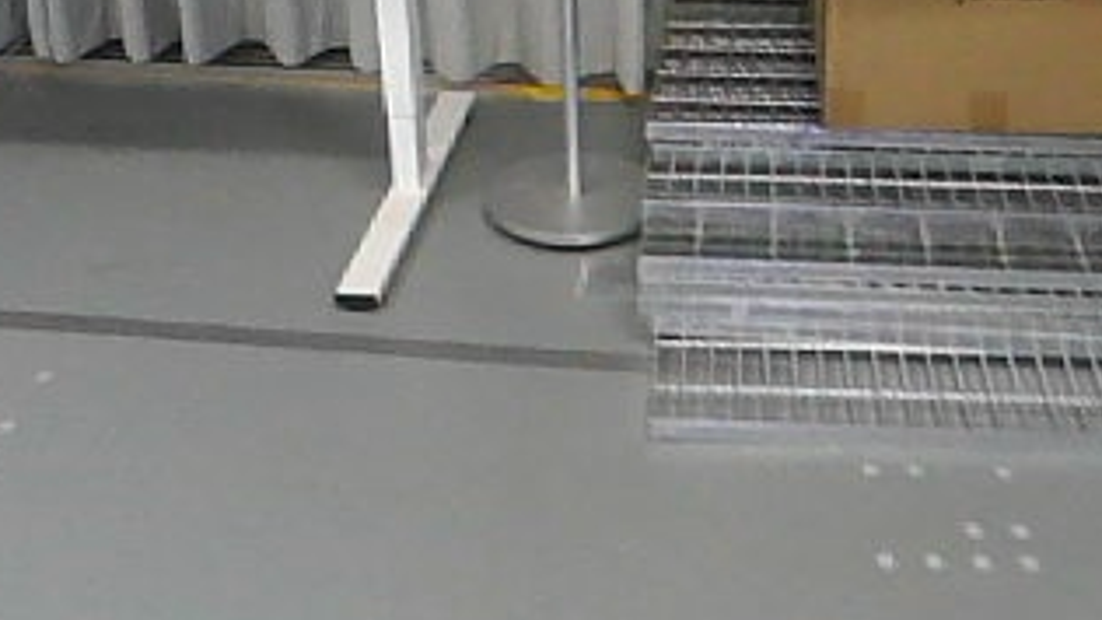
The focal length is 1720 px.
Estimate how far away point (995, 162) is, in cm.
249.8
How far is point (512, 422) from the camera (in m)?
2.18
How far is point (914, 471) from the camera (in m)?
2.10
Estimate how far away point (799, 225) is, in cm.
240.2
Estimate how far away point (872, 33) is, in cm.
236.7
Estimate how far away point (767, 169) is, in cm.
253.9
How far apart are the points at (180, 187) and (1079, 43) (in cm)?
137.5
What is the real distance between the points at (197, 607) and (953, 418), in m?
0.95
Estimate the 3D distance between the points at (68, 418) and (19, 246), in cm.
51.4
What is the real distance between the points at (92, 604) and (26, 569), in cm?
11.0
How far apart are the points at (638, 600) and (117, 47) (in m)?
1.80
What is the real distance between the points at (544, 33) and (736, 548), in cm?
124.6
